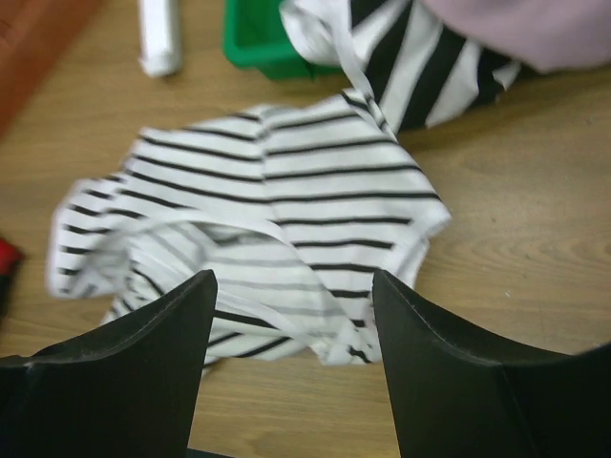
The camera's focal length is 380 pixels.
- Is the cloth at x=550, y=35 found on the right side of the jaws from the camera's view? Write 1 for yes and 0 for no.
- 1
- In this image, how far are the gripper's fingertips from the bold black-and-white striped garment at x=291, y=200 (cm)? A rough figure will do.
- 14 cm.
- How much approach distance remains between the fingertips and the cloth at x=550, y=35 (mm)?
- 115 mm.
